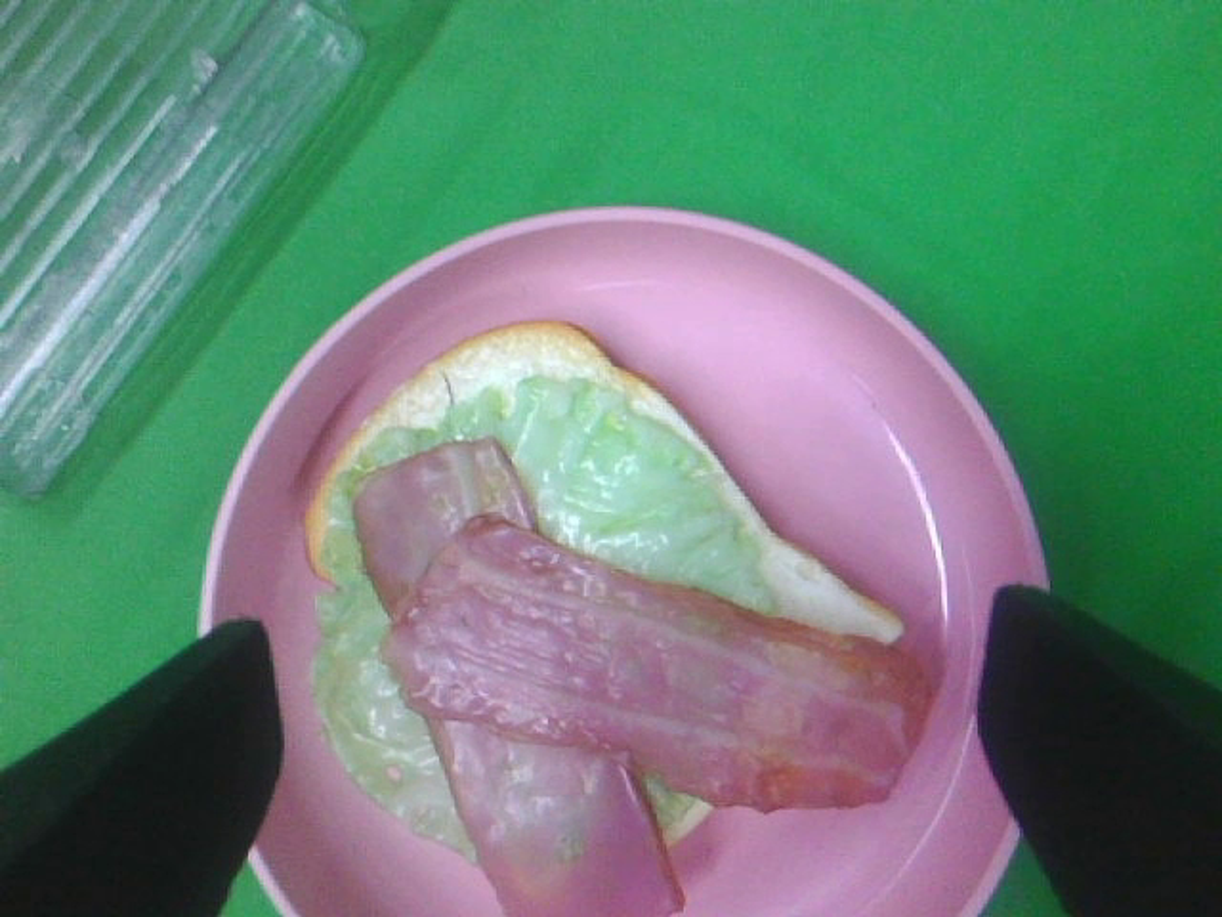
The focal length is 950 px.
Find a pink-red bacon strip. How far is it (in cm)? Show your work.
Location: (524, 639)
Edges: (411, 599), (903, 760)
Apparent size = sqrt((903 - 411)**2 + (760 - 599)**2) = 518 px
True size ~ 12.6 cm
Distance from the camera = focal length * true size / apparent size = 950 * 12.6 / 518 = 23.1 cm
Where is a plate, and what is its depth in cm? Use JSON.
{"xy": [842, 421], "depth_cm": 25.5}
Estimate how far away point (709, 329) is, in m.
0.26
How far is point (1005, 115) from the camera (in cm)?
27.0
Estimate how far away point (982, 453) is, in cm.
23.0
